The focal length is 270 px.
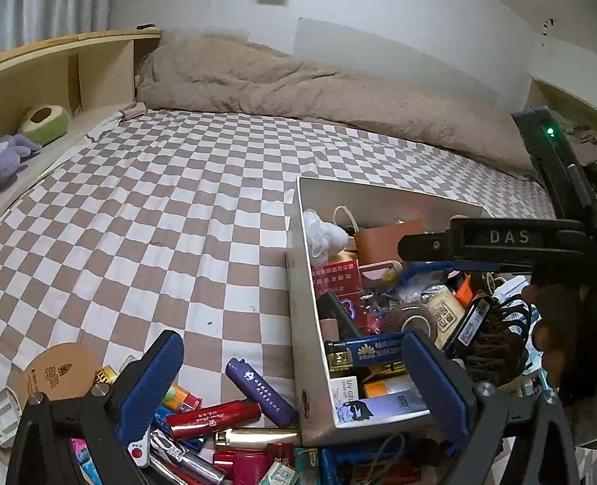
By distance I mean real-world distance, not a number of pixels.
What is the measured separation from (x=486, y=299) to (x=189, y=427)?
0.286m

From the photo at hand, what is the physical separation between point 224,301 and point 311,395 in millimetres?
158

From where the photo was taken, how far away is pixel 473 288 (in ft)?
0.806

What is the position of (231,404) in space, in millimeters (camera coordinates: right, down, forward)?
(-56, 136, 190)

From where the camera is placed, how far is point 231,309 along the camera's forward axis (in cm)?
27.8

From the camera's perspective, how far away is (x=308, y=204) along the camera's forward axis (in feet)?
1.043

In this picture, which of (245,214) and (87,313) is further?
(245,214)

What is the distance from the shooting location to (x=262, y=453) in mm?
157

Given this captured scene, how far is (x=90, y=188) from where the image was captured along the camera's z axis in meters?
0.371

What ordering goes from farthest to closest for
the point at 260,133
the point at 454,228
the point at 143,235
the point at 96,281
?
1. the point at 260,133
2. the point at 143,235
3. the point at 96,281
4. the point at 454,228

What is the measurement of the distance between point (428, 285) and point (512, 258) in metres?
0.136

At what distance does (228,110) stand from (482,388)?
3.049 ft

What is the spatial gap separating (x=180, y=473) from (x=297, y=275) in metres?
0.199

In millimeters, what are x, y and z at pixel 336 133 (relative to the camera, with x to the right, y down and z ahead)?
(121, -343, 785)

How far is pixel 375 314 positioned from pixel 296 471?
0.460ft

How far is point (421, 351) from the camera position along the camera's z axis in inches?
3.51

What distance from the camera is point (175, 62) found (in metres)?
0.688

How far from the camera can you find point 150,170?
453 mm

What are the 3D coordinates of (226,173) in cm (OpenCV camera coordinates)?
(-13.8, -13.4, 49.6)

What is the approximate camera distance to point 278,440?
171 mm

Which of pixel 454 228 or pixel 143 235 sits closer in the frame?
pixel 454 228

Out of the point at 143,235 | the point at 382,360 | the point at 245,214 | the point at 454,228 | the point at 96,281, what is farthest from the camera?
the point at 245,214

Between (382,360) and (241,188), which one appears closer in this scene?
(382,360)
